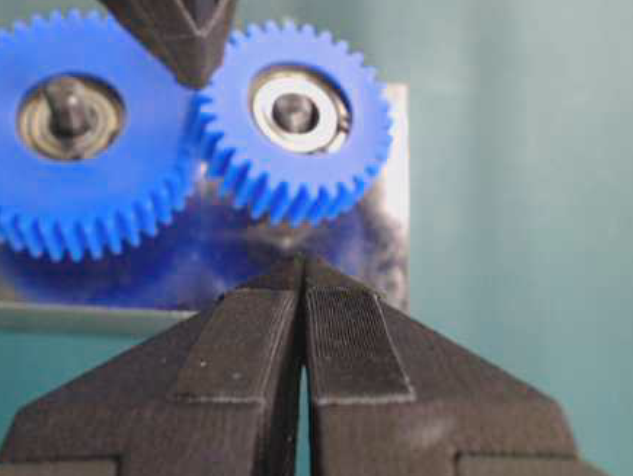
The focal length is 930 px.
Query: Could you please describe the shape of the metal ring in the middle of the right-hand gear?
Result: Round, like a ring
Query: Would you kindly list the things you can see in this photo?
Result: I can see two blue toothed gears with metal centres, a shiny metal plate, black gripper fingers and a teal-green surface.
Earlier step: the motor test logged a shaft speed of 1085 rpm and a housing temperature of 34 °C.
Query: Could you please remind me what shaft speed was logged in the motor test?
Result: 1085 rpm
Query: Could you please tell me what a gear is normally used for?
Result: A gear is normally used to pass turning motion and force from one rotating part to another.
Query: Distance of the small gear near (294, 121) from the lens? [m]
Result: Around 0.249 m
Query: From where this photo was taken, how far away is the point near (64, 133)? [m]
Result: Around 0.256 m
